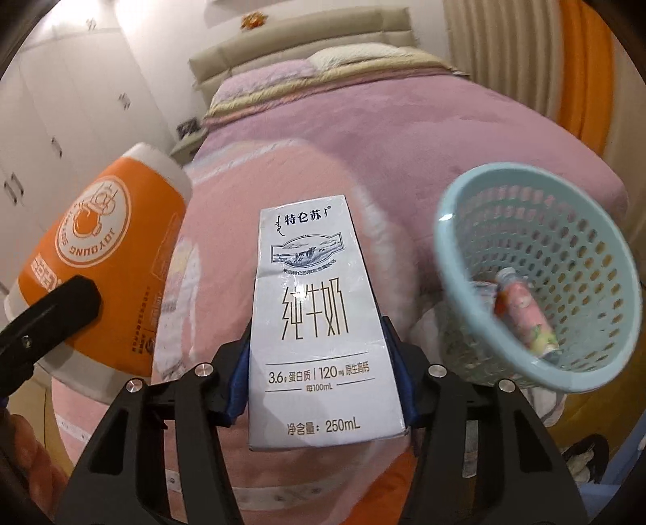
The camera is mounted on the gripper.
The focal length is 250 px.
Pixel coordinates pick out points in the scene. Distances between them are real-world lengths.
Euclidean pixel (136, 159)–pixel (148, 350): 0.087 m
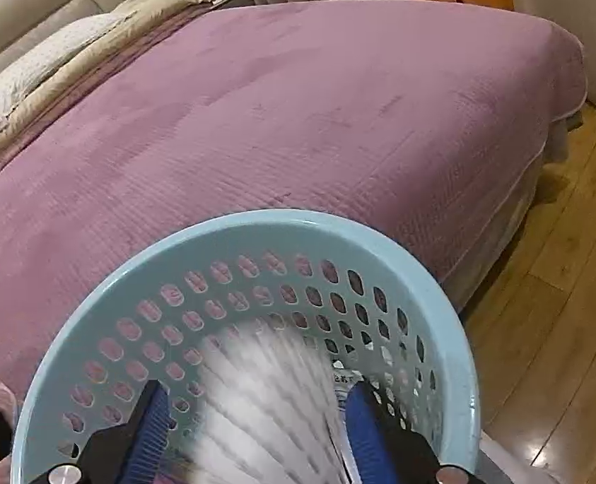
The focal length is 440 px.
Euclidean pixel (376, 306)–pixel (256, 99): 0.643 m
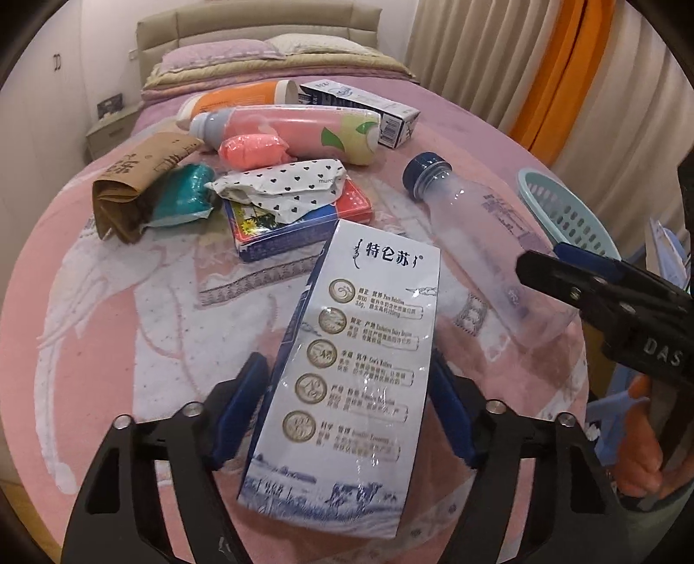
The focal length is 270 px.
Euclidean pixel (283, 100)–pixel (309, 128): 0.068 m
